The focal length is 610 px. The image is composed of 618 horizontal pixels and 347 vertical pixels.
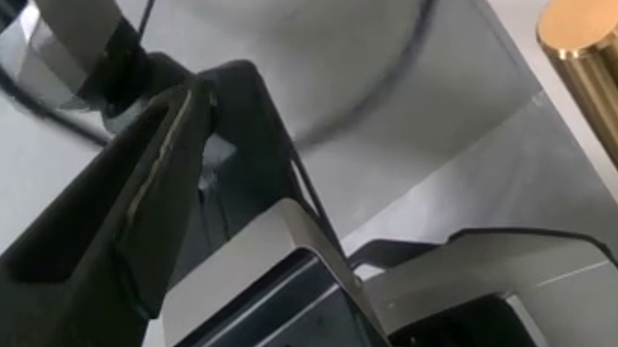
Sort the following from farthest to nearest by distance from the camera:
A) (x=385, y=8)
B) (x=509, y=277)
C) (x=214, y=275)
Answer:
(x=385, y=8) > (x=509, y=277) > (x=214, y=275)

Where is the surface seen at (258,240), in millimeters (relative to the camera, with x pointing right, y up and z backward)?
(-31, -43, -418)

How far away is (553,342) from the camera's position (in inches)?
21.39

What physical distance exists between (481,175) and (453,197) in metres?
0.06

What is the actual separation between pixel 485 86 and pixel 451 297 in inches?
15.52

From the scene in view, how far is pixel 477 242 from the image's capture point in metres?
0.60

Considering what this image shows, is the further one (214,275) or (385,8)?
(385,8)

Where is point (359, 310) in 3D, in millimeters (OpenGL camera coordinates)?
(34, -87, -398)

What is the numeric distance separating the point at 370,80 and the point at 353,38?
0.08 meters

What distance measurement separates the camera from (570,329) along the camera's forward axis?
0.54m

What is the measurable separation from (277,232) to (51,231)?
12.39 inches

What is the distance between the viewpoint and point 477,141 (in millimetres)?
963

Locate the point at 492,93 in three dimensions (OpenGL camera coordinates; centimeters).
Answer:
(27.9, 12.1, -88.5)

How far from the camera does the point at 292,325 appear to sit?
40.3 cm

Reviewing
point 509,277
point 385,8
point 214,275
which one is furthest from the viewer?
point 385,8

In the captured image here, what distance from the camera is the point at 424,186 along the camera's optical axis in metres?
1.02

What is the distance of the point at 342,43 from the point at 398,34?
7.4 cm

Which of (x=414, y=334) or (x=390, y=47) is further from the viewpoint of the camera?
(x=390, y=47)

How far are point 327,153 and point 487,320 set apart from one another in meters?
0.41

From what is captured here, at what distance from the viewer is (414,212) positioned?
3.360 feet

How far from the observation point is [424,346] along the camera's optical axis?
1.951 ft

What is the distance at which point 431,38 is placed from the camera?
789 millimetres
